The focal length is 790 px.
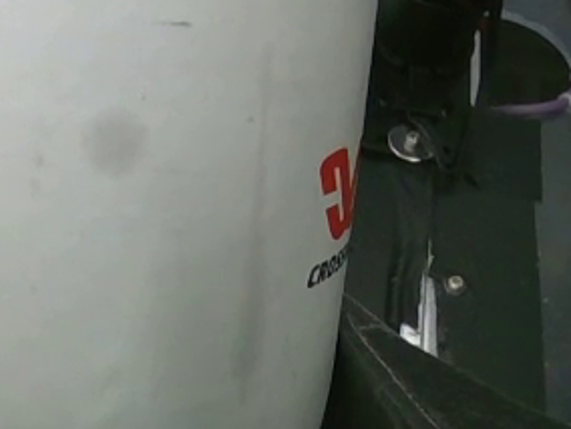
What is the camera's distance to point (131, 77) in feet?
0.248

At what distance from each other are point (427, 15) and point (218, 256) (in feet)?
1.439

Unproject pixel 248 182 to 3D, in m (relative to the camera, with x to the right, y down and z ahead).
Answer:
(-0.004, -0.003, 0.084)

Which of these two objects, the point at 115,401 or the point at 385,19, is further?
the point at 385,19

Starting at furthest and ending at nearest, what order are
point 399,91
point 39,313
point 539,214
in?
1. point 399,91
2. point 539,214
3. point 39,313

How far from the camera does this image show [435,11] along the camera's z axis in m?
0.491

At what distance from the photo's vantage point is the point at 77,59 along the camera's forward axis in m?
0.074

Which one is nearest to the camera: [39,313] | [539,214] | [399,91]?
[39,313]

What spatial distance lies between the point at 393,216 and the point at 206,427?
394mm

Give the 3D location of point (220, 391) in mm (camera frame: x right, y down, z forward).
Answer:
(-8, 20, 89)

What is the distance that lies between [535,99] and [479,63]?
44 millimetres

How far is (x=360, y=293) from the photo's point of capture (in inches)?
17.53

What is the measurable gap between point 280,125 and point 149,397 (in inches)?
1.29

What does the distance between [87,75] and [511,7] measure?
0.574 m

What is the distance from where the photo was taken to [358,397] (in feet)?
0.348

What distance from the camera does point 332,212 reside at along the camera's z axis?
96 millimetres

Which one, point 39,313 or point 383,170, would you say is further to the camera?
point 383,170

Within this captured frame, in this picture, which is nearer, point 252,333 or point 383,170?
point 252,333

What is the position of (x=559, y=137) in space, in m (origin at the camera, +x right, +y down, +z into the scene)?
(0.171, -0.049, 0.529)

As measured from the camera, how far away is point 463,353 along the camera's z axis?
430 millimetres

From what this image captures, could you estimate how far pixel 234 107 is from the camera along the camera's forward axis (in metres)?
0.080

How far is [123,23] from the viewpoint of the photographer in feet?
0.243
